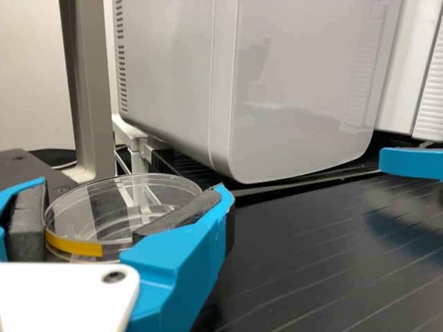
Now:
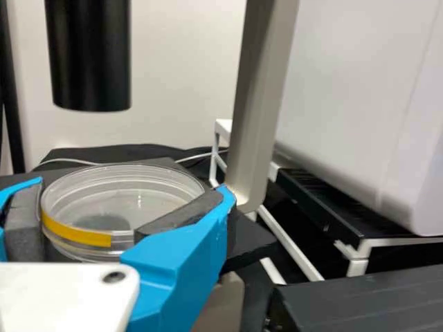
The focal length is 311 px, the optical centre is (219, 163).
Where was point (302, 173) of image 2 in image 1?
[173, 151]
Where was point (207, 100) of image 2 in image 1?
hidden
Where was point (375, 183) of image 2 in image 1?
[205, 145]
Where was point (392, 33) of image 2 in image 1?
[195, 13]
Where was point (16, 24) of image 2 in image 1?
out of view
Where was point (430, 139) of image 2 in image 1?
[228, 99]
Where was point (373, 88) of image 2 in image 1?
[192, 63]
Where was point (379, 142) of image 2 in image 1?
[202, 109]
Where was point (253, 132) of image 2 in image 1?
[86, 110]
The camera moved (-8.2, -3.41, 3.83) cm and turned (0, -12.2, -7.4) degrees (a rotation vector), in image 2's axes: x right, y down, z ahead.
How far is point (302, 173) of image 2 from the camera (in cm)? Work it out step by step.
Match in image 1: (173, 151)
Lens distortion: small
Corrected for the turn = (173, 151) rotated by (0, 12.2, 7.4) degrees = (241, 150)
Disparity in x = 241 - 302 = -61 px
Pixels from centre = 241 - 219 = 22 px
Depth = (focal length * move right - pixels from centre * move ahead) / disparity = (311 * (-8.2) - 22 * 3.83) / (-61) = (-2550.2 - 84.26) / (-61) = -2634.46 / (-61) = 43.2 cm
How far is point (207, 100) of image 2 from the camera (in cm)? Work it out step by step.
Match in image 1: hidden, so can't triangulate
Depth: about 92.0 cm
